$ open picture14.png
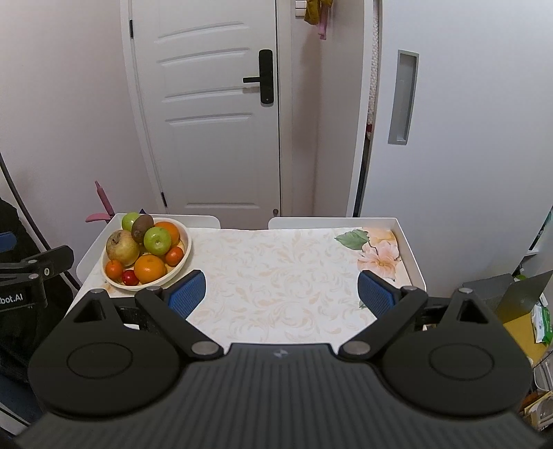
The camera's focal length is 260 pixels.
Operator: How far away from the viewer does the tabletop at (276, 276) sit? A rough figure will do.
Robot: 44 centimeters
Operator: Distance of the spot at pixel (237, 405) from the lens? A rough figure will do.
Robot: 4 centimeters
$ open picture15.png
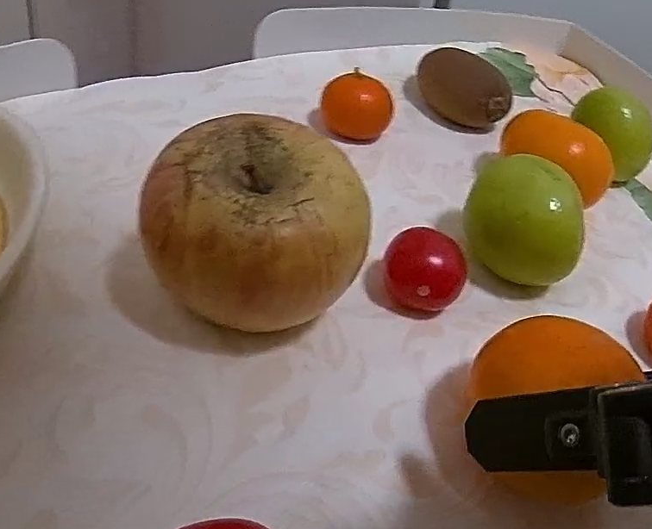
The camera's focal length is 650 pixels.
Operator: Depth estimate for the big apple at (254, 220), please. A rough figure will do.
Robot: 18 centimeters
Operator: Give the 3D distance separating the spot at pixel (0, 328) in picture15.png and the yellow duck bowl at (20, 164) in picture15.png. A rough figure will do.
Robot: 7 centimeters
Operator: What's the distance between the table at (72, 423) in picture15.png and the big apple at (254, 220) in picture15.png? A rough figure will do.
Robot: 8 centimeters
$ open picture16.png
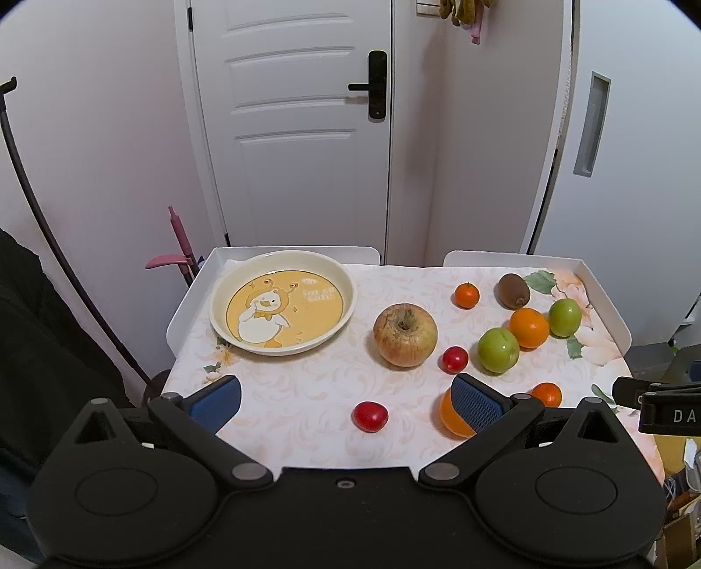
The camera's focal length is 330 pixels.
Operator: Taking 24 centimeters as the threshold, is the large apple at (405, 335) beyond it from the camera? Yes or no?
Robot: yes
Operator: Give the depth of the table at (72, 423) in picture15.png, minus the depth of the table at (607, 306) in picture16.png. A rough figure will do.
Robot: -23 centimeters
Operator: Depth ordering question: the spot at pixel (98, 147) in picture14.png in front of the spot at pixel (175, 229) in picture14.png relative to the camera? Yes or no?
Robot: no
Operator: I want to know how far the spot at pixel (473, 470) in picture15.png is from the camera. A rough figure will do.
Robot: 19 centimeters
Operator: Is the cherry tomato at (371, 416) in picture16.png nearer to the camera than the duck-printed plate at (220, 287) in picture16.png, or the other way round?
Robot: the cherry tomato
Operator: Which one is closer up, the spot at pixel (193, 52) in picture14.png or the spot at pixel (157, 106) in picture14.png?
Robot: the spot at pixel (193, 52) in picture14.png
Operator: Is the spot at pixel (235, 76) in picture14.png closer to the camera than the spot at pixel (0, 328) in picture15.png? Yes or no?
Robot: no
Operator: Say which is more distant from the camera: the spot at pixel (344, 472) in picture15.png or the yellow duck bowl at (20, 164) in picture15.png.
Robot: the yellow duck bowl at (20, 164) in picture15.png
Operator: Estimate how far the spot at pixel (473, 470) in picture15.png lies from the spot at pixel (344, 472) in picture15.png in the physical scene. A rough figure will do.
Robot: 4 centimeters
